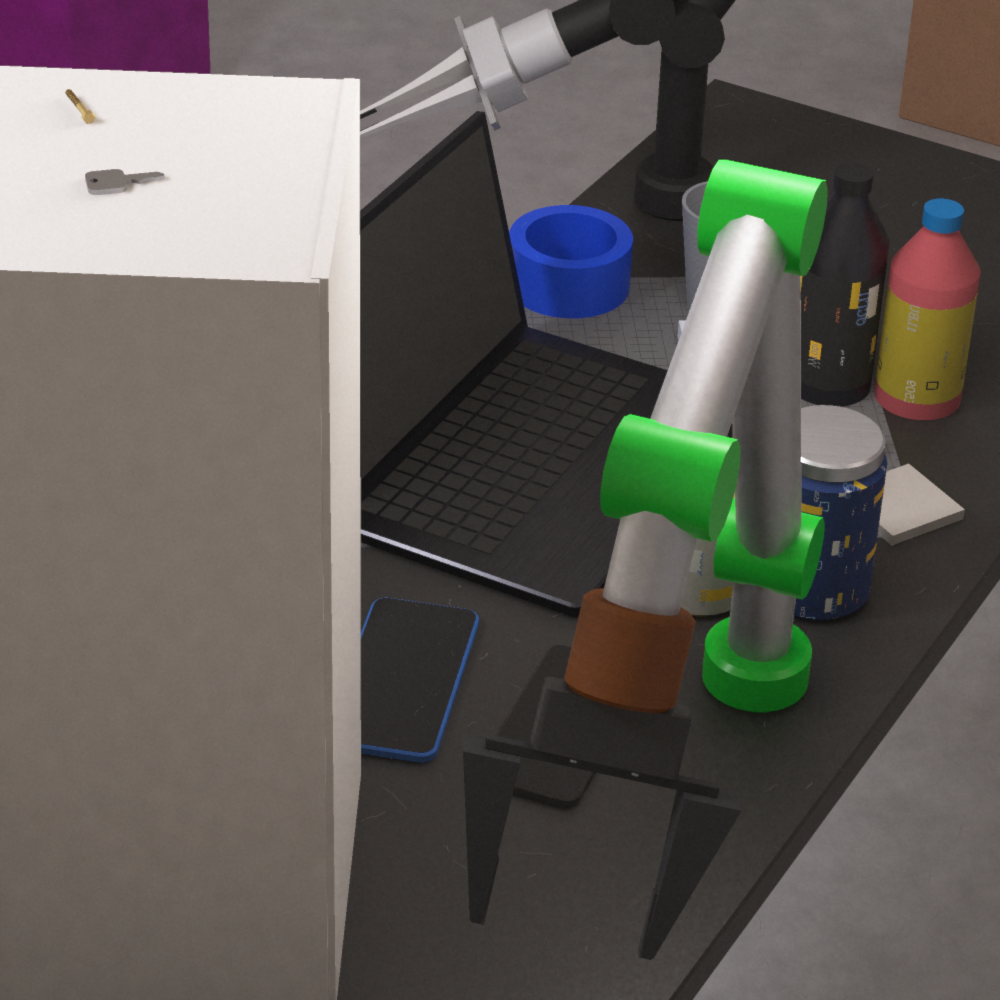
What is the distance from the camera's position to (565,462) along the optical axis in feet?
6.80

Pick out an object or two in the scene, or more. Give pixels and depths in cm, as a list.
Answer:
- key [116,180]: 140.0 cm

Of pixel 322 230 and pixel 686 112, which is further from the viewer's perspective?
pixel 686 112

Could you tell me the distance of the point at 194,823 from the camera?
60.77 inches

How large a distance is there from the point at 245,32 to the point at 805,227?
3016mm

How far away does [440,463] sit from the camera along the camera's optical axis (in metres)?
2.07

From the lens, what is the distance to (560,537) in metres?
2.00

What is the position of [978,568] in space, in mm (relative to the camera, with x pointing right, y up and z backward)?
(348, -50, -2002)

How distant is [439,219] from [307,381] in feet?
2.44

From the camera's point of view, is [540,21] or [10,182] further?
[540,21]

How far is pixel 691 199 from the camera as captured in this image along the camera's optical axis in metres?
2.24

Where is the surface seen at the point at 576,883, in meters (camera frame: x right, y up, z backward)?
(0.048, -0.241, -1.726)

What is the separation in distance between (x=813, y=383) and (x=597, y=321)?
20.1cm

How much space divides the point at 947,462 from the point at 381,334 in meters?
0.45

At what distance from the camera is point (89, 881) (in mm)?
1573

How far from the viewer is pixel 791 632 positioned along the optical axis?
1.86 m

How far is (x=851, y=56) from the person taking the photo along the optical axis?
441.7 centimetres

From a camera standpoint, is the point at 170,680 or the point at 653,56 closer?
the point at 170,680
